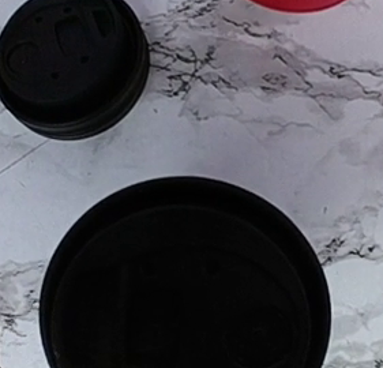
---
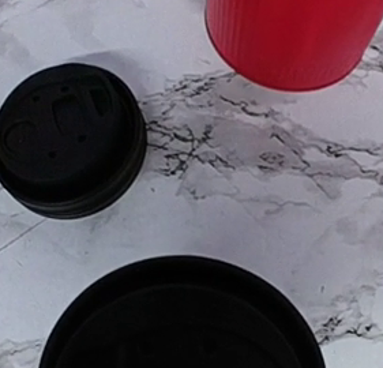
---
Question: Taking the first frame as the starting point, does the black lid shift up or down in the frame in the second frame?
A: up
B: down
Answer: B

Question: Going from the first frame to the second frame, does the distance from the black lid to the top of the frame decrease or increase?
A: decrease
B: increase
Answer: B

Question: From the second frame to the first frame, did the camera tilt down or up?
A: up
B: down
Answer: B

